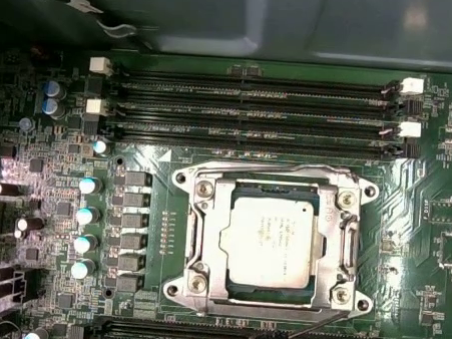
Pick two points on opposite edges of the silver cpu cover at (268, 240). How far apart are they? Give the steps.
Physical span ≈ 8.3 cm
Opposite edges: (187, 236), (357, 245)
Span in the image = sqrt((357 - 187)^2 + (245 - 236)^2) = 170 px
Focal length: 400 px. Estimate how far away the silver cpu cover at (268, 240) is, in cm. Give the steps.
Depth = focal length * physical span / span in the image = 400 * 8.3 / 170 = 19.5 cm
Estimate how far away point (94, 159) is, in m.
0.202
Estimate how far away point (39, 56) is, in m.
0.195
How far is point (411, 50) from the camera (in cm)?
18.3
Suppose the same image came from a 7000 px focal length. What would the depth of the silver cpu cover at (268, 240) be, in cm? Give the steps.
Depth = focal length * physical span / span in the image = 7000 * 8.3 / 170 = 341.8 cm
